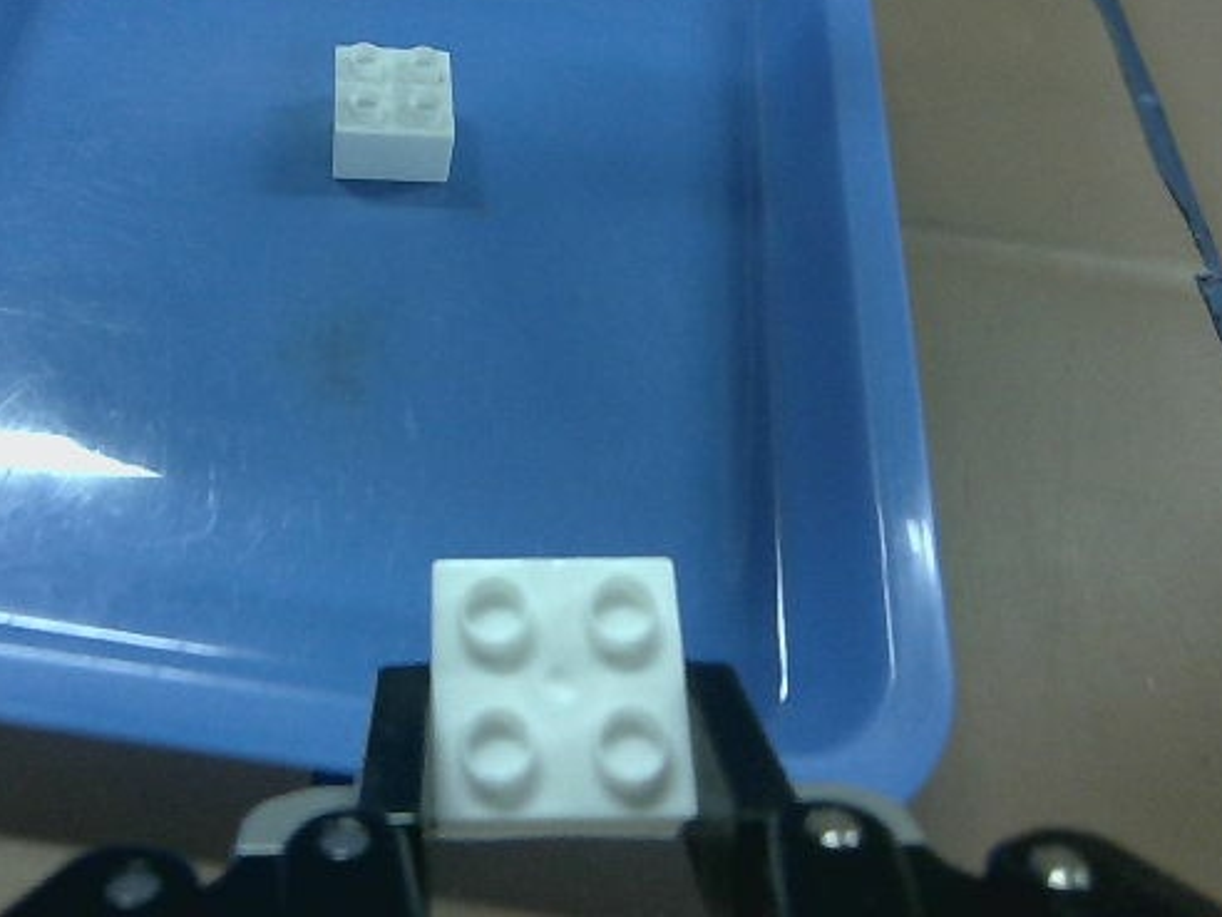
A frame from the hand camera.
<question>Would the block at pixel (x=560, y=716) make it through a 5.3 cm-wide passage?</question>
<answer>yep</answer>
